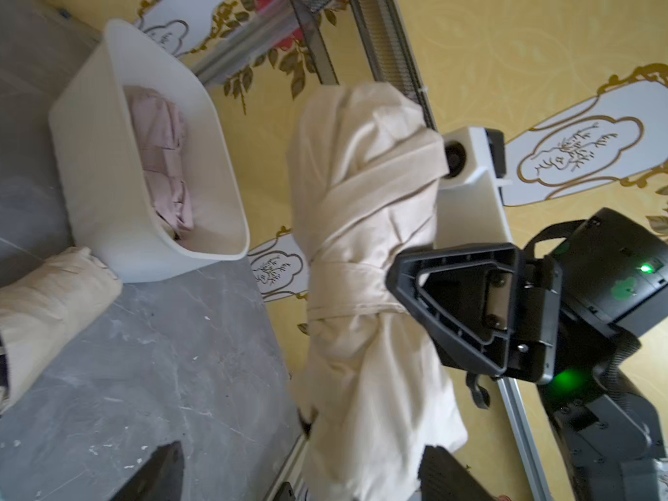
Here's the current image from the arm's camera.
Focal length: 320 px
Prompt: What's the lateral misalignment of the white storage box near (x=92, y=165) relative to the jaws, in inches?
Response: Left 8.1 inches.

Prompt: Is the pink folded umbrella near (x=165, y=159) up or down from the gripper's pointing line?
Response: Up.

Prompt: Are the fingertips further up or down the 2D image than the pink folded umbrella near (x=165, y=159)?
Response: Down.

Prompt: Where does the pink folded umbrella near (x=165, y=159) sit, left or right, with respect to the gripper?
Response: Left.

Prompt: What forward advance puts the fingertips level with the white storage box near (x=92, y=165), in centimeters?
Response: 27.8 centimeters.

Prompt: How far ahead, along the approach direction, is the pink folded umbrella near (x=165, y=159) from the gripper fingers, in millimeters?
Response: 360 millimeters.

